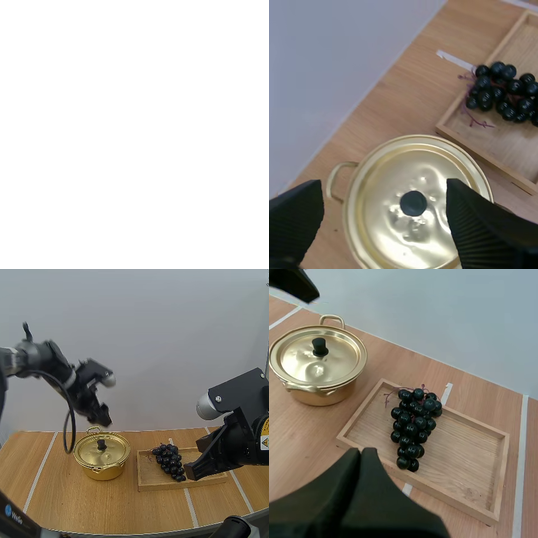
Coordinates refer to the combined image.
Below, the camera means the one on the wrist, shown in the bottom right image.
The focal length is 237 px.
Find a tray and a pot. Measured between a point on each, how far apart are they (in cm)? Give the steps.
Tray: pixel (467, 453), depth ~ 40.1 cm
Pot: pixel (317, 388), depth ~ 36.8 cm
Gap in the image plane ~ 26.8 cm
Depth gap = 40.1 - 36.8 = 3.3 cm
Total distance = sqrt(gap in the image plane**2 + depth gap**2) = sqrt(26.8**2 + 3.3**2) = 27.0 cm
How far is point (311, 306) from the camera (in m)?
0.63
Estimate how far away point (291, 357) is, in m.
0.41
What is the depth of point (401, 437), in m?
0.36
